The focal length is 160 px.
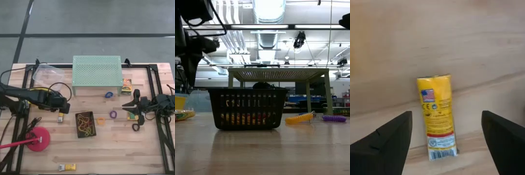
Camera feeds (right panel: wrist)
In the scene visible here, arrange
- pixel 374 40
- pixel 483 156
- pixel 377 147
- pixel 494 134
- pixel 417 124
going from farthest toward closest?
1. pixel 483 156
2. pixel 417 124
3. pixel 374 40
4. pixel 494 134
5. pixel 377 147

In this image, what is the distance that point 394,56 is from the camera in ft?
0.549

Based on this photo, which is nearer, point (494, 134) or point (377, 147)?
point (377, 147)

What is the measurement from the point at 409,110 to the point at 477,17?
0.129m

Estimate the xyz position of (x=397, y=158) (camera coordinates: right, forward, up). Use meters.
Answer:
(-0.019, 0.073, -0.033)

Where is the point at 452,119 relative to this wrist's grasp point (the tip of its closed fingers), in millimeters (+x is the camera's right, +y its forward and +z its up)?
(8, 61, -14)

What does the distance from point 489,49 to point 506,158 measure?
0.450ft

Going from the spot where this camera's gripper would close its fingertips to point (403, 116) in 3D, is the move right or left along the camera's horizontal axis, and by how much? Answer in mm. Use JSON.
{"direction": "left", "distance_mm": 28}

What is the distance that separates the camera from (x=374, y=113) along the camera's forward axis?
17.2 cm

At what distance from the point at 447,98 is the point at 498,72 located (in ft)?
0.248

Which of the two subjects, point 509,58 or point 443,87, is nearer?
point 443,87

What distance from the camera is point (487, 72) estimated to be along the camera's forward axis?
0.190m

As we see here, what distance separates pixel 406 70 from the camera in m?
0.172

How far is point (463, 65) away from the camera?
0.601 feet

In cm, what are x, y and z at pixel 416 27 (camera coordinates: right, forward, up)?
(-2.3, 16.7, 6.4)

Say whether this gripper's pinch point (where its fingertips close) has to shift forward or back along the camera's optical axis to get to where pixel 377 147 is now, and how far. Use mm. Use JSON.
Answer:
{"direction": "back", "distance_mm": 52}

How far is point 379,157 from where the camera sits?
54 mm

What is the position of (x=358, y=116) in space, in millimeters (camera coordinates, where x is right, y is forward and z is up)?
(-87, 169, -31)

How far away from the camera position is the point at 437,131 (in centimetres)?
16.6

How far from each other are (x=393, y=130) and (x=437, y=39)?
0.125 meters

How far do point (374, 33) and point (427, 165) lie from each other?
0.165 m

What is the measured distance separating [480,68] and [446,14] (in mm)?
72

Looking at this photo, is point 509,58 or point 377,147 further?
point 509,58

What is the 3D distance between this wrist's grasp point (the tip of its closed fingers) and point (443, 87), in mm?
56

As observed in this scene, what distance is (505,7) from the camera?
0.183m

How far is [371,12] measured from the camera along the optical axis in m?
0.157

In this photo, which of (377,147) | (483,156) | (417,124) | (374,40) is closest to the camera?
(377,147)
